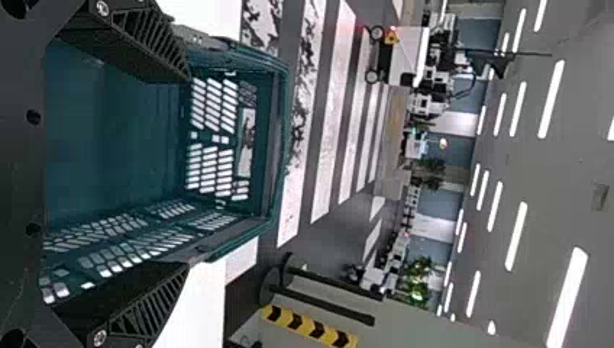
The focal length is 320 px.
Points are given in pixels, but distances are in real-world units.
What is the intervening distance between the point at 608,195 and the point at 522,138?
385.4 cm

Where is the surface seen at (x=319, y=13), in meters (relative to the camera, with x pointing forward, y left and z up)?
(2.525, -0.098, 1.282)

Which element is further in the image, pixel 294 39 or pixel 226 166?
pixel 294 39

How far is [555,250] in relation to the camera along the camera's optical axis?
3.909 metres

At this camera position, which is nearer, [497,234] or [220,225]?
[220,225]

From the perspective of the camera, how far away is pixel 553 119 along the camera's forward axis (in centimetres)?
488.6

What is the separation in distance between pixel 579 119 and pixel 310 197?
367.4 cm

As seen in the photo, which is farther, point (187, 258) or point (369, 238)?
point (369, 238)

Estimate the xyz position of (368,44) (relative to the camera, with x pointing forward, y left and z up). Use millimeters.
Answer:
(4058, -795, 1663)

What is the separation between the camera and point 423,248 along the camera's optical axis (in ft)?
46.919

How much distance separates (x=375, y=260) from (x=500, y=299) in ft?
12.949

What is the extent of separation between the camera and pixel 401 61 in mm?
3959

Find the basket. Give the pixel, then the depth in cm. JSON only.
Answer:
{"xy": [271, 158], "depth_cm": 37.8}

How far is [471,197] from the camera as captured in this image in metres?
11.502

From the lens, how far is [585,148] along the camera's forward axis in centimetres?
365.2

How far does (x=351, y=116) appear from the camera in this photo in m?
3.919

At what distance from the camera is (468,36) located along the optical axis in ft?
41.065
